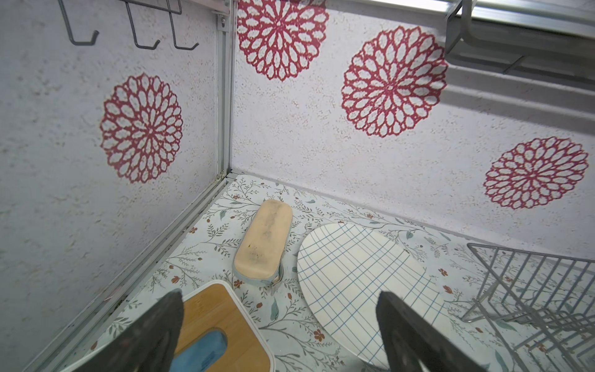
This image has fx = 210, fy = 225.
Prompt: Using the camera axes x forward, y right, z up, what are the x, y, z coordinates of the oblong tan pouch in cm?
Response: (33.2, -3.3, -10.3)

